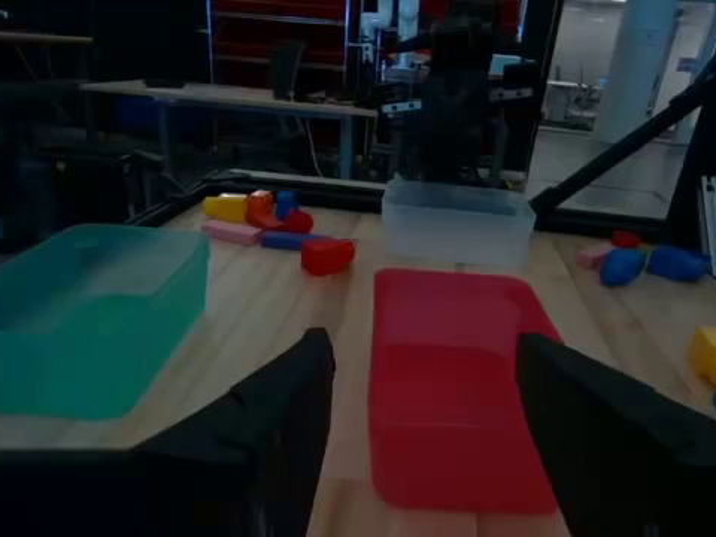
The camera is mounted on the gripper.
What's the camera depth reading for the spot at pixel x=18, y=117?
Around 9.6 ft
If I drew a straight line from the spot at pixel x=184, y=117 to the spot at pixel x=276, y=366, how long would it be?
Around 12.3 ft
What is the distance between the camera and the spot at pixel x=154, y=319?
Around 1.1 ft
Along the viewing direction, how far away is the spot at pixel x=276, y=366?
Around 0.3 ft
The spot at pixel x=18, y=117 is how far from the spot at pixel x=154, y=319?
Around 10.9 ft
